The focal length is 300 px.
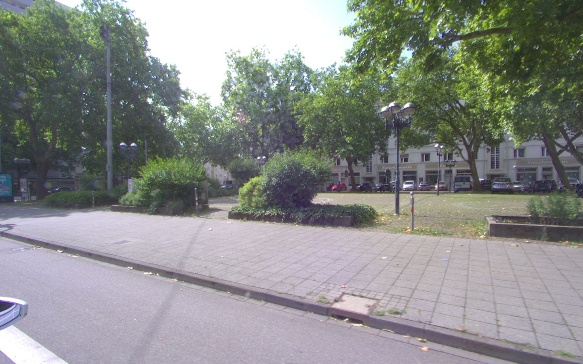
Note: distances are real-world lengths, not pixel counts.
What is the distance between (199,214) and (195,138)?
51.6m

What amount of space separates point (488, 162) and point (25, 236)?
59.4 metres

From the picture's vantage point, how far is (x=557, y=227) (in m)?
6.97

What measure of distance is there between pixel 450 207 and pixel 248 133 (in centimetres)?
3594

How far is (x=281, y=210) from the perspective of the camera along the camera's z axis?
32.8 feet

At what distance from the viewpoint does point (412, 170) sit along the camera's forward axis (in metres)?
57.3

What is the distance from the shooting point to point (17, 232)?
902 centimetres

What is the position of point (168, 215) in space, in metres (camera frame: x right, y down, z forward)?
(-5.25, 1.13, 12.72)

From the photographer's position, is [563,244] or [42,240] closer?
[563,244]

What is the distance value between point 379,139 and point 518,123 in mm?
20264

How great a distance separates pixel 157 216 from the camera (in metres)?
12.4

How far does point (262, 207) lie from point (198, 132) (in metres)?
47.8

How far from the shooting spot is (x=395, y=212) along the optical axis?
37.3ft

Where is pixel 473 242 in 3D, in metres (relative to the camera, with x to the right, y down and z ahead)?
(3.96, 1.16, 6.50)

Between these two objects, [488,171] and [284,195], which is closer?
[284,195]

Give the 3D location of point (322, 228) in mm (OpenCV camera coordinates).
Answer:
(901, 1148, 8667)

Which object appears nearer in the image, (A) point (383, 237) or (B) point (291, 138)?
(A) point (383, 237)

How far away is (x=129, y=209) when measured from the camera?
14.4m

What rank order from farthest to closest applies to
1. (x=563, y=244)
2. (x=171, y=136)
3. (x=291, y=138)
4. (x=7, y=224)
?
(x=291, y=138) > (x=171, y=136) > (x=7, y=224) > (x=563, y=244)

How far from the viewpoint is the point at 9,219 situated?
1289 cm

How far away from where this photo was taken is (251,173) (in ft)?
107

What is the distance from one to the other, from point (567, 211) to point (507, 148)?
52.5 m

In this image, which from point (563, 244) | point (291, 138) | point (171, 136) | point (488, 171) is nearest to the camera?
point (563, 244)
